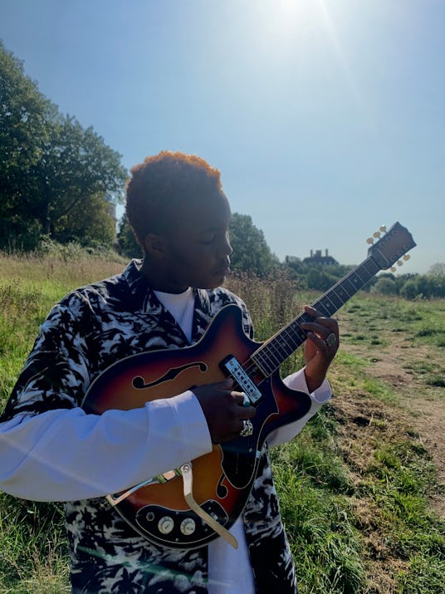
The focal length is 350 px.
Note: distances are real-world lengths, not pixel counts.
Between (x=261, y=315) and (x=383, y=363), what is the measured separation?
10.2ft

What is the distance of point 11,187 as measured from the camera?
2198cm

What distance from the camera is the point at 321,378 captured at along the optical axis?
1.54 m

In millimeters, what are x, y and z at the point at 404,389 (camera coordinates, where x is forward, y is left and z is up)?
(5426, -2788, -1410)

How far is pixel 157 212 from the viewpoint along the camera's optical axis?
1.33 m

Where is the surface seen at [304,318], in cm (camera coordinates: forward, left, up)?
(161, -37, -10)

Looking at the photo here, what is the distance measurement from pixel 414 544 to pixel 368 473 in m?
0.74

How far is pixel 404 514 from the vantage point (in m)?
2.66

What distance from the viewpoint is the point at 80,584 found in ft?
3.49

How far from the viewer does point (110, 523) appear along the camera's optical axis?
1.06 meters

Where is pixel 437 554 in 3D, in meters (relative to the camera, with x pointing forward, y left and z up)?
(2.33, -1.42, -1.69)

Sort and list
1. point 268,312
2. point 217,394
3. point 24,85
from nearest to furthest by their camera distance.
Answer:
point 217,394 < point 268,312 < point 24,85

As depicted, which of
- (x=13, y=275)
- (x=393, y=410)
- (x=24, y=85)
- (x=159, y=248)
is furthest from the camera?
(x=24, y=85)

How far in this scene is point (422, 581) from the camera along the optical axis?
84.6 inches

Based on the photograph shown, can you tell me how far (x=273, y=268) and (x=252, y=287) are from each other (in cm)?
97

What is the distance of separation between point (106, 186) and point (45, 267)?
1920 centimetres

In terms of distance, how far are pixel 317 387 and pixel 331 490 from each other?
178 centimetres

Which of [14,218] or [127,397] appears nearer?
[127,397]

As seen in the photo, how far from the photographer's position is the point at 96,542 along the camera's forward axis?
1.05m

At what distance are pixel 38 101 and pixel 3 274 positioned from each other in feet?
67.5

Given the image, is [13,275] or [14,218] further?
[14,218]

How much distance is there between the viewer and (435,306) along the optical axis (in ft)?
50.0

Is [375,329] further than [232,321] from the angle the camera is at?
Yes
